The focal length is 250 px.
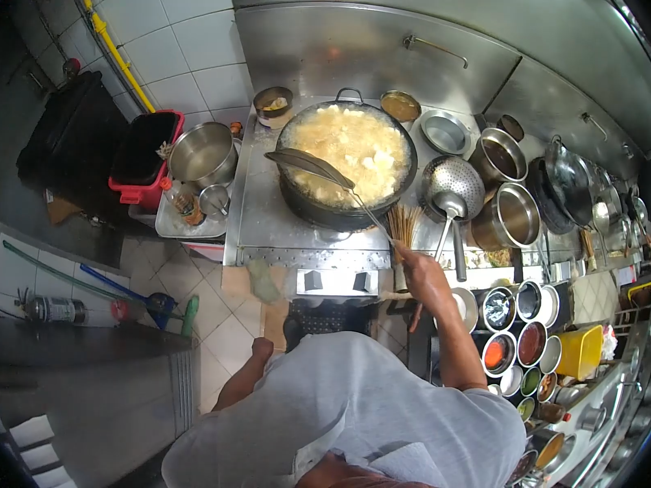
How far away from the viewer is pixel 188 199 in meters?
0.73

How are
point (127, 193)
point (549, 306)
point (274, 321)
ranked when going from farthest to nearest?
1. point (274, 321)
2. point (127, 193)
3. point (549, 306)

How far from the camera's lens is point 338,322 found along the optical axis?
1.39m

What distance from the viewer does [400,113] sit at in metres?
0.88

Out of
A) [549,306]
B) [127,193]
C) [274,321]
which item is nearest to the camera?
[549,306]

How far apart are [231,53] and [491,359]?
1.50m

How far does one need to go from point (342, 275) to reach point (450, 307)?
1.383 ft

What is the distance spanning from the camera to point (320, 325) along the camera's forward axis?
138.3cm

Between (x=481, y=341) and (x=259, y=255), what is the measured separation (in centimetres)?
80.8

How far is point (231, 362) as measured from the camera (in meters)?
1.29

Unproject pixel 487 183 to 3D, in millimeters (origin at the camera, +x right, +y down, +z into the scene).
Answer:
(594, -213, 756)

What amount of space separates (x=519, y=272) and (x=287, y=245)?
0.89m

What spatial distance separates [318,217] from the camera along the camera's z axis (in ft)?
2.78

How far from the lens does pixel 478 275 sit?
825 mm

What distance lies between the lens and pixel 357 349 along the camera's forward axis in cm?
40.4

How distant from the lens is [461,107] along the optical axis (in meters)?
1.01

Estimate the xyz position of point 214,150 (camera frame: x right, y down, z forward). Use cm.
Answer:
(-48.4, -40.4, 95.4)

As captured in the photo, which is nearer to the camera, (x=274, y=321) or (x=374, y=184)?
(x=374, y=184)

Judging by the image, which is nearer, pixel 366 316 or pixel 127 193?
pixel 127 193

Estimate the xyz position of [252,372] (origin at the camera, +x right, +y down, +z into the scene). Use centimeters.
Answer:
(-18.9, 33.9, 57.2)

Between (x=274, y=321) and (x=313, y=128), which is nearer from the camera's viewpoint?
(x=313, y=128)

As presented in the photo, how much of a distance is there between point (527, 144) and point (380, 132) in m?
1.09

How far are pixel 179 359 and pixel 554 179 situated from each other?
206.8 cm
